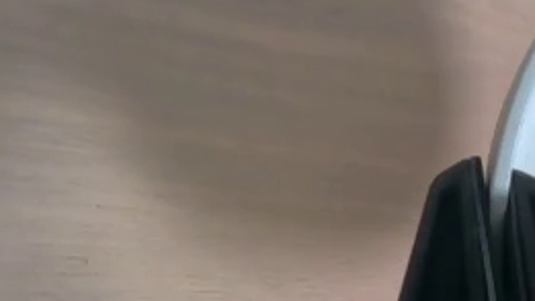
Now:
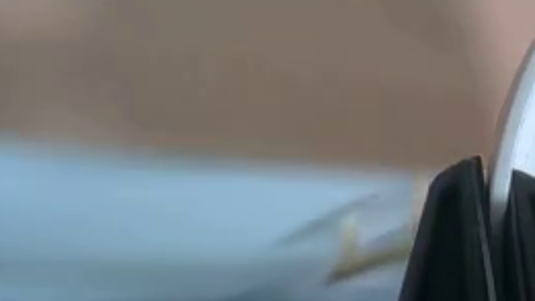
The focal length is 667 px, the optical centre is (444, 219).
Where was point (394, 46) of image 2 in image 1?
[276, 226]
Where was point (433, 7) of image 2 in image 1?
[329, 172]
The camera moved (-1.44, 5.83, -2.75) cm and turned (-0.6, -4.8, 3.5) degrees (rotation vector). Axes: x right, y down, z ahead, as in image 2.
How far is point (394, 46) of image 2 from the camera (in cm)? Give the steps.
In image 1: (276, 226)
Lens distortion: small
With the camera's turn undone = (276, 226) rotated by (0.6, 4.8, -3.5) degrees = (335, 227)
Shift in y = 227 − 46 = 181 px
Pixels from centre = 227 − 219 = 8 px
Depth = (focal length × move down − pixels from centre × move ahead) / shift = (667 × 5.83 − 8 × (-2.75)) / 181 = (3888.61 − (-22)) / 181 = 3910.61 / 181 = 21.6 cm
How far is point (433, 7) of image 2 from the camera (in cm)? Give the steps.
In image 1: (329, 172)
Lens distortion: small
With the camera's turn undone = (329, 172) rotated by (0.6, 4.8, -3.5) degrees = (383, 171)
Shift in y = 171 − 7 = 164 px
Pixels from centre = 171 − 219 = -48 px
Depth = (focal length × move down − pixels from centre × move ahead) / shift = (667 × 5.83 − (-48) × (-2.75)) / 164 = (3888.61 − 132) / 164 = 3756.61 / 164 = 22.9 cm
